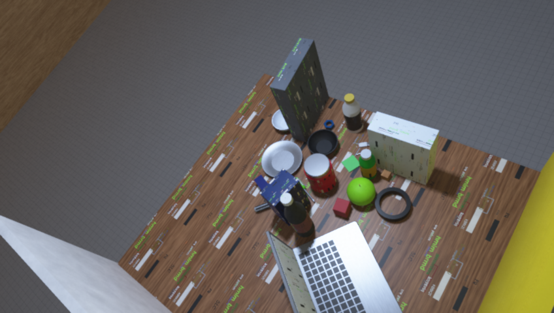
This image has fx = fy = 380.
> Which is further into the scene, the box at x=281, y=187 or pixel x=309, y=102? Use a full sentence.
Ranking the box at x=281, y=187 and pixel x=309, y=102 by depth, the farther comes out as pixel x=309, y=102.
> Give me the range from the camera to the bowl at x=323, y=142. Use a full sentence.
The estimated depth of the bowl at x=323, y=142 from the camera is 50.9 inches.
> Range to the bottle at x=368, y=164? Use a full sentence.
By my estimate, the bottle at x=368, y=164 is 43.6 inches from the camera.
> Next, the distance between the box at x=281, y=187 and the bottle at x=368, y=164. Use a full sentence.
The bottle at x=368, y=164 lies at a distance from the box at x=281, y=187 of about 10.3 inches.
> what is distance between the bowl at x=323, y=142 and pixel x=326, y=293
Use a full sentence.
The segment joining the bowl at x=323, y=142 and pixel x=326, y=293 has a length of 19.4 inches.
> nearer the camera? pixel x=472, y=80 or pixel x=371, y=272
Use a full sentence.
Of pixel x=472, y=80 and pixel x=371, y=272, the camera is closer to pixel x=371, y=272.
